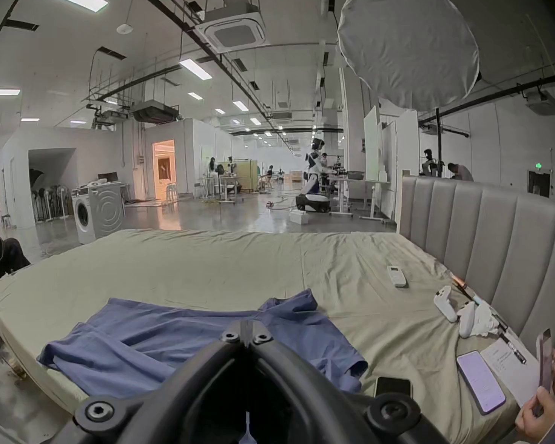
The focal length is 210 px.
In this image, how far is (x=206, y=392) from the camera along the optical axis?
0.06 metres

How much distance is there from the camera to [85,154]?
495.7 cm

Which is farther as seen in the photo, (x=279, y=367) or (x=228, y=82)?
(x=228, y=82)

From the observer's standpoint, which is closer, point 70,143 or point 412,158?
point 412,158

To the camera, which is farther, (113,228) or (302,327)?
(113,228)

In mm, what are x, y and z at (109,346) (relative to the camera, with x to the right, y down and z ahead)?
(-350, 266, 306)

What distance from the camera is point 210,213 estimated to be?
182.11 inches

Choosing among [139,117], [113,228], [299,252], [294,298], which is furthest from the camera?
[139,117]

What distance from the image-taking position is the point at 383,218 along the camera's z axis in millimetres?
3806

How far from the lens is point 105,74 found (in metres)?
4.32

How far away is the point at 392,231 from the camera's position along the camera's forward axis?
117.02 inches

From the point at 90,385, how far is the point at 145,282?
17.48 inches

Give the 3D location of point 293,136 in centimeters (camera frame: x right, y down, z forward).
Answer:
(62.3, -302.3, 721.6)

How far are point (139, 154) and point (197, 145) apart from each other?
233.7 cm

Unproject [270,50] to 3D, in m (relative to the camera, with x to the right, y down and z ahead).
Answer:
(-0.013, -5.413, 5.391)

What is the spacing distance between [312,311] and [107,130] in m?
8.93

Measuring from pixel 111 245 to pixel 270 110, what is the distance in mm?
7606

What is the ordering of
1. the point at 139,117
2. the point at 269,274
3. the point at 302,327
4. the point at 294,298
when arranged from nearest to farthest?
the point at 302,327 → the point at 294,298 → the point at 269,274 → the point at 139,117

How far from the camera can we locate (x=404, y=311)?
489 mm

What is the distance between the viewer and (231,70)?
519.4 cm

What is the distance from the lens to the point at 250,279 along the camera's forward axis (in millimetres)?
692

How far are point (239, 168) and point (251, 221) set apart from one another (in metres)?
3.86

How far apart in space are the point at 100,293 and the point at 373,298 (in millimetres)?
864
